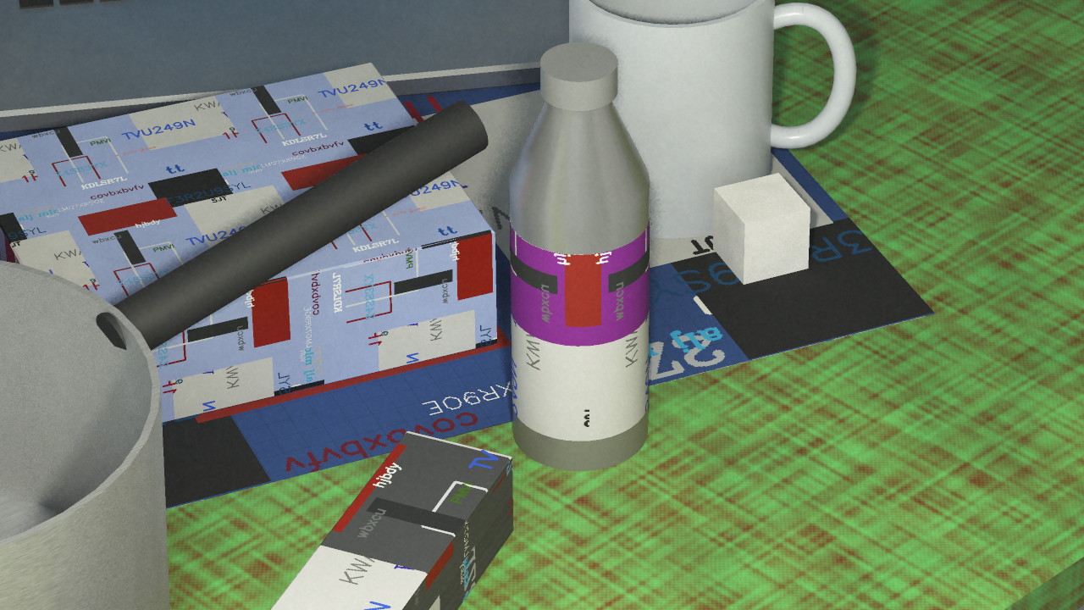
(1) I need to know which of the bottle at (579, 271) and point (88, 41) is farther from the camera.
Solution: point (88, 41)
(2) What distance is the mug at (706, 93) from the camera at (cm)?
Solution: 174 centimeters
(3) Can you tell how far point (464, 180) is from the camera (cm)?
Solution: 182 centimeters
